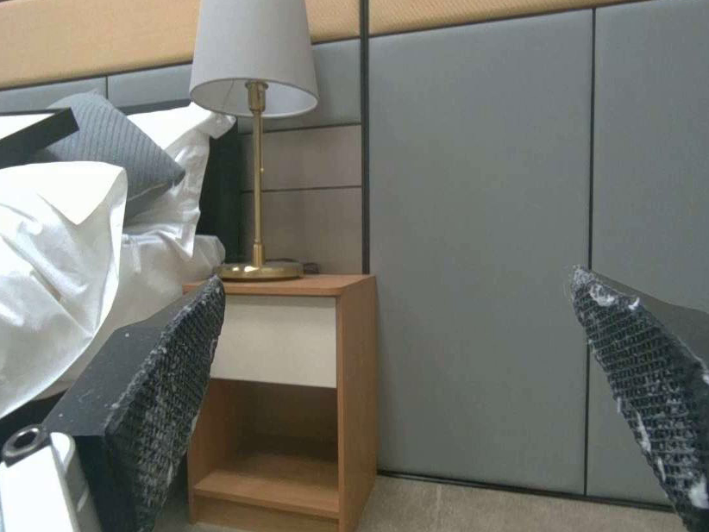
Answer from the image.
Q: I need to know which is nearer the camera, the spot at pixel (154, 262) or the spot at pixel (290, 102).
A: The spot at pixel (154, 262), it seems.
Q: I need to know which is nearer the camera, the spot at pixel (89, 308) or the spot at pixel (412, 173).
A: The spot at pixel (89, 308), it seems.
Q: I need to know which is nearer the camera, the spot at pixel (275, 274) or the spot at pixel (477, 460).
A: The spot at pixel (275, 274), it seems.
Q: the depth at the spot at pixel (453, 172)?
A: 108.5cm from the camera.
